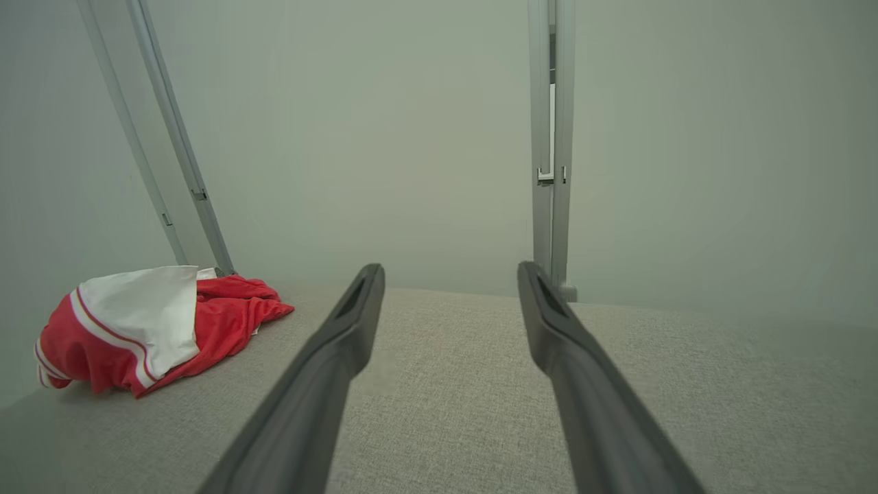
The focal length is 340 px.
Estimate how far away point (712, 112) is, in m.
0.540
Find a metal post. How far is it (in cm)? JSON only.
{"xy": [141, 21], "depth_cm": 78.0}
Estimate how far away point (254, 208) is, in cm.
91.5
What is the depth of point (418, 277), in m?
0.838
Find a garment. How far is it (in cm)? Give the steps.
Position in the image: (147, 324)
Opposite edges: (154, 268), (171, 381)
Apparent span = √((171 - 154)² + (381 - 268)²) = 114 px
Real span ≈ 13.3 cm
Distance = focal length × real span / apparent span = 340 × 13.3 / 114 = 39.7 cm
